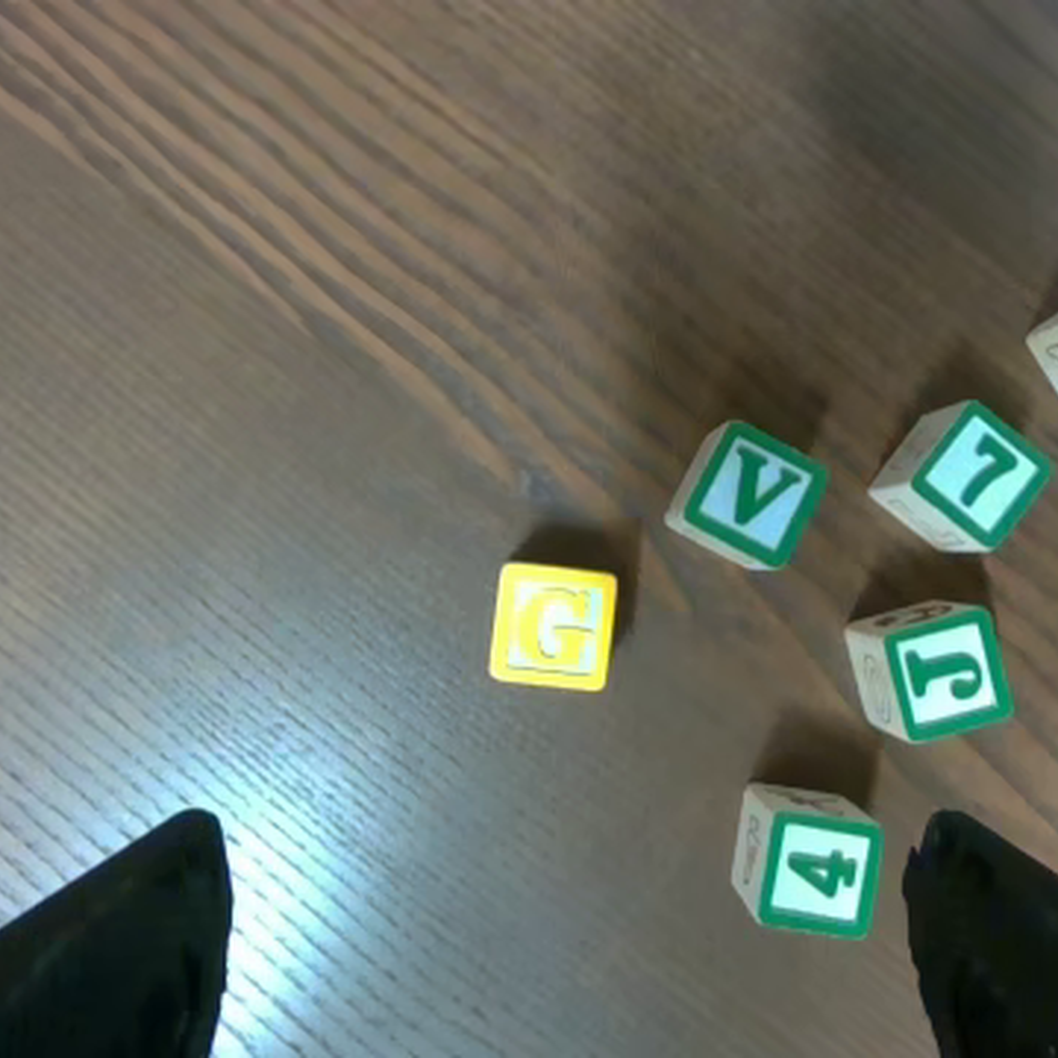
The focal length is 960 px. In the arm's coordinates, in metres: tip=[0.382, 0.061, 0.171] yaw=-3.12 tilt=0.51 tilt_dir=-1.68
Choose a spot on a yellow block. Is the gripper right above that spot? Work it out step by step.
Yellow block: at (551, 636)
Going straight down, the gripper lands at: (514, 691)
Gap right in the picture ≈ 0.008 m
Gap up in the picture ≈ 0.014 m
Picture right, in the arm's axes = (cos(yaw), sin(yaw)) = (cos(-3.12), sin(-3.12)) = (-1.000, -0.022)
Picture up, in the arm's axes = (-sin(yaw), cos(yaw)) = (0.022, -1.000)
Move = gap right × picture right + gap up × picture up = 0.008 × (-1.000, -0.022) + 0.014 × (0.022, -1.000) = (-0.008, -0.014) m
Goal = tip + move = (0.382, 0.061) + (-0.008, -0.014) = (0.374, 0.047) m
Distance to move = √((-0.008)² + (-0.014)²) = 0.016 m
Lined up (within 0.02 m)? 0.016 < 0.02, so yes
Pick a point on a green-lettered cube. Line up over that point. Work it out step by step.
Green-lettered cube: at (806, 856)
Going straight down, the gripper lands at: (514, 691)
Gap right in the picture ≈ 0.076 m
Gap up in the picture ≈ -0.043 m
Picture right, in the arm's axes = (cos(yaw), sin(yaw)) = (cos(-3.12), sin(-3.12)) = (-1.000, -0.022)
Picture up, in the arm's axes = (-sin(yaw), cos(yaw)) = (0.022, -1.000)
Move = gap right × picture right + gap up × picture up = 0.076 × (-1.000, -0.022) + (-0.043) × (0.022, -1.000) = (-0.077, 0.041) m
Goal = tip + move = (0.382, 0.061) + (-0.077, 0.041) = (0.305, 0.102) m
Distance to move = √((-0.077)² + 0.041²) = 0.087 m
Already lined up (within 0.02 m)? 0.087 ≥ 0.02, so no
